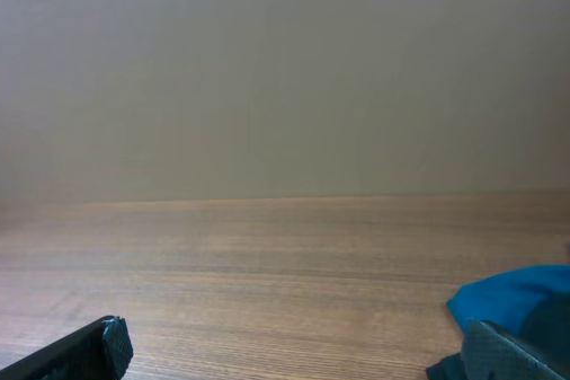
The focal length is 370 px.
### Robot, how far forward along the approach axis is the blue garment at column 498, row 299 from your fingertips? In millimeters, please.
201mm

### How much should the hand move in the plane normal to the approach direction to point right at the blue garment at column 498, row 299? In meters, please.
right 0.188m / down 0.153m

